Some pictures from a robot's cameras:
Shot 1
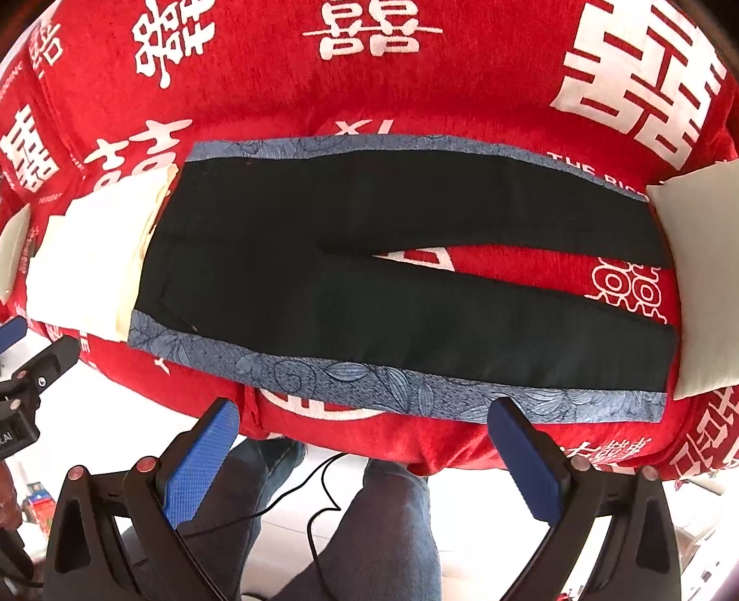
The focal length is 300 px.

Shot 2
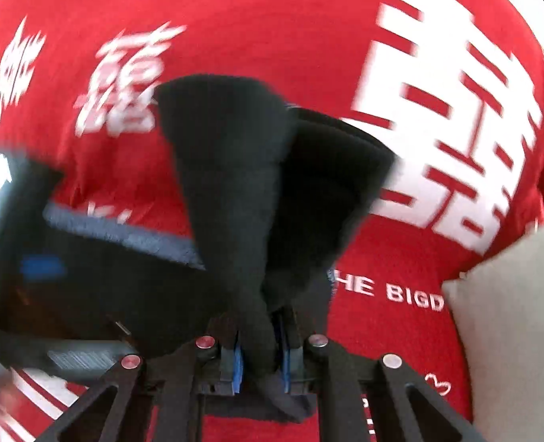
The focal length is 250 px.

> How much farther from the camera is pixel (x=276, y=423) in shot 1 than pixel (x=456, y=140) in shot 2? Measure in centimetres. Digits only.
15.0
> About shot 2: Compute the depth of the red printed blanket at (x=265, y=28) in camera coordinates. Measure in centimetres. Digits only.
20.7
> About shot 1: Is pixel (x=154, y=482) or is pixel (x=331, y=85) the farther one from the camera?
pixel (x=331, y=85)
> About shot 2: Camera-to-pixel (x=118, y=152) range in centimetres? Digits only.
30.2
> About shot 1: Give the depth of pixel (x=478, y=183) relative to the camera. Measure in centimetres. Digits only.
35.3
